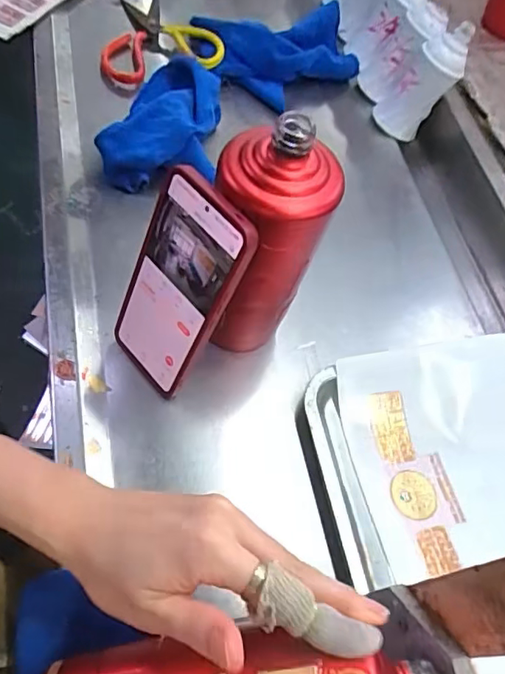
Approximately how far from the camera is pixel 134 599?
23.6cm

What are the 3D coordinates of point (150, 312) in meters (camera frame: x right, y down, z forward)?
(-0.082, -0.018, 0.422)

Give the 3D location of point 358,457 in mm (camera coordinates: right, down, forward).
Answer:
(87, 102, 449)

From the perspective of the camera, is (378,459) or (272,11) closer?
(378,459)

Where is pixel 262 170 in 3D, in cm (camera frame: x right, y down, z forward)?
(0.4, -10.3, 35.8)

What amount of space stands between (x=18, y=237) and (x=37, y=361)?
35.3 centimetres

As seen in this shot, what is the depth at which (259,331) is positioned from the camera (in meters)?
0.459

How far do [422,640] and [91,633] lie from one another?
0.600 ft

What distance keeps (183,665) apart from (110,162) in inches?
18.47

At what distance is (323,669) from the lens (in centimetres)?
23.4

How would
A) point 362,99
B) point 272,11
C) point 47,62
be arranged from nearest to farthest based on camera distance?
point 47,62 → point 362,99 → point 272,11

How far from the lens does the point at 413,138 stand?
0.736 m

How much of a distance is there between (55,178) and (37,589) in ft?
1.374

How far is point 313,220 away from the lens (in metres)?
0.362

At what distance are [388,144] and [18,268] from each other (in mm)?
880

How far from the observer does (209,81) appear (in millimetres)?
627

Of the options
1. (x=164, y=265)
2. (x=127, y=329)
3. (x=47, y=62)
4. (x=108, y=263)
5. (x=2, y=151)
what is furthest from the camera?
(x=2, y=151)

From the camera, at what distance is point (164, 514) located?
0.841 ft

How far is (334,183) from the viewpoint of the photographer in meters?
0.373

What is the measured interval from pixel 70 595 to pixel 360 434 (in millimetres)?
266

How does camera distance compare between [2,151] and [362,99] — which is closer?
[362,99]

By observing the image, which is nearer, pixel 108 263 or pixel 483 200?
pixel 108 263

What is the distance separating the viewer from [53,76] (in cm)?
63.0
